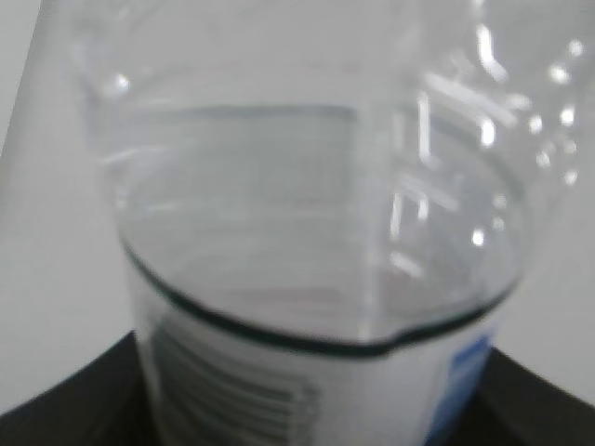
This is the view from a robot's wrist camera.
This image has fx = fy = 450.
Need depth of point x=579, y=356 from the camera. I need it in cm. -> about 28 cm
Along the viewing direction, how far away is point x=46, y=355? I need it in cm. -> about 31 cm
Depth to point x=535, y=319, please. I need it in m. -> about 0.30 m
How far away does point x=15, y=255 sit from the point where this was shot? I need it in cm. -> about 33 cm
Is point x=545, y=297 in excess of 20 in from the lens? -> no
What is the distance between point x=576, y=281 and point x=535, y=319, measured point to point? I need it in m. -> about 0.04 m
